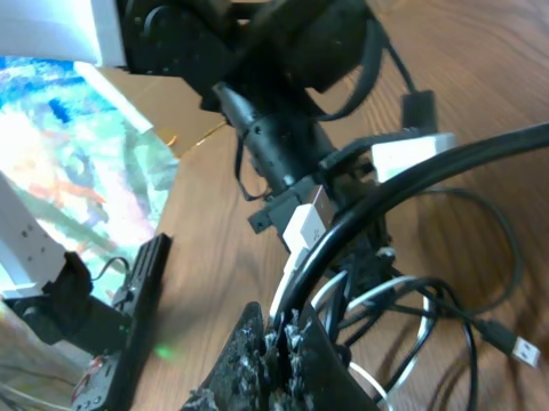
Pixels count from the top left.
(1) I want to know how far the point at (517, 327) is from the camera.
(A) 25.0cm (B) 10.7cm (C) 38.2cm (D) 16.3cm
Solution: A
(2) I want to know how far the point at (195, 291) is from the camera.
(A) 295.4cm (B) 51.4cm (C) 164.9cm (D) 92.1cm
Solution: B
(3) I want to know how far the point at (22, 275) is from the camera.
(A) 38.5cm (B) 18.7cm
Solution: A
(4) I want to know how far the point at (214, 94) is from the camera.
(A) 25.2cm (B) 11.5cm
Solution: A
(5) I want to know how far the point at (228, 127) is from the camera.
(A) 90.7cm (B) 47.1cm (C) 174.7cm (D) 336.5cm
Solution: A
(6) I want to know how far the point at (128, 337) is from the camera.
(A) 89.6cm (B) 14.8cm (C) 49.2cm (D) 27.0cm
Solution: C
